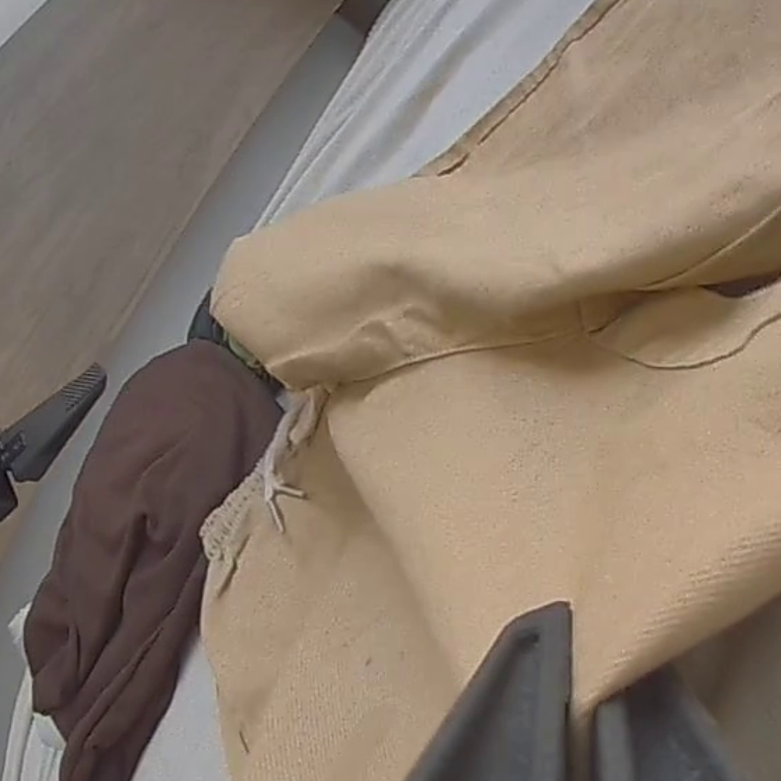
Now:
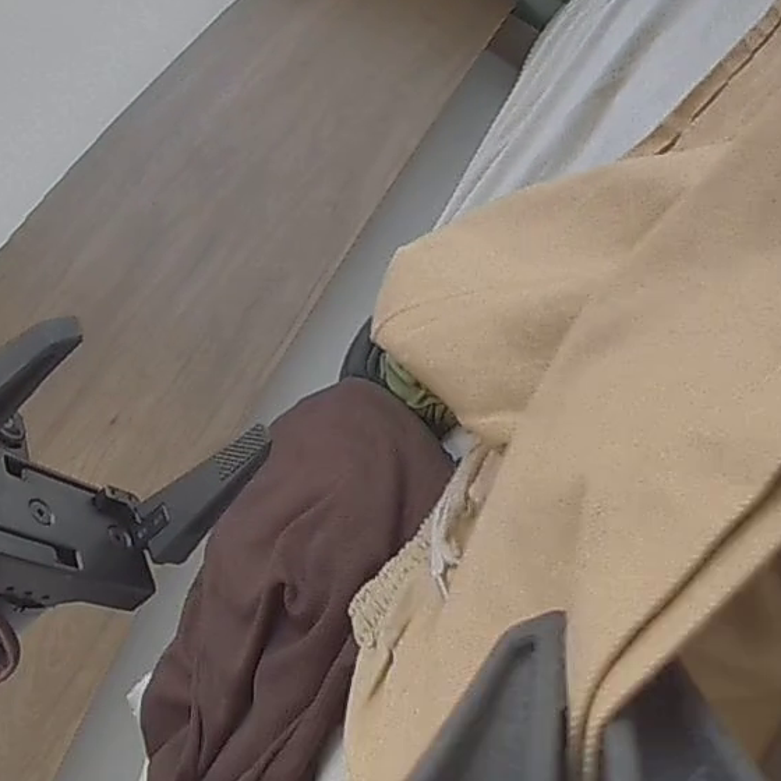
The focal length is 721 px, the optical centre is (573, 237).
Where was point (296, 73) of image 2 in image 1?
[148, 35]
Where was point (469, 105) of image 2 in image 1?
[315, 69]
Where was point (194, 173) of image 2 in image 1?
[47, 134]
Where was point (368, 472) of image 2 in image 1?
[214, 421]
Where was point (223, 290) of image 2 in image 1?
[75, 249]
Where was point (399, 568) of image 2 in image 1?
[240, 497]
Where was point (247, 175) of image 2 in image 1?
[98, 136]
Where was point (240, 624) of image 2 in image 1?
[109, 552]
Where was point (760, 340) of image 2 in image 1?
[428, 354]
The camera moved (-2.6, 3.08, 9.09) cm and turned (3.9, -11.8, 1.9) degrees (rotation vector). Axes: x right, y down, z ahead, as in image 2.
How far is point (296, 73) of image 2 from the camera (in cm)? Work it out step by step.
Same point in image 1: (148, 35)
Lens distortion: too large to triangulate
Depth ≈ 108.8 cm
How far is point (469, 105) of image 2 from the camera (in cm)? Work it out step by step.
Same point in image 1: (315, 69)
Lens distortion: too large to triangulate
Depth ≈ 123.8 cm
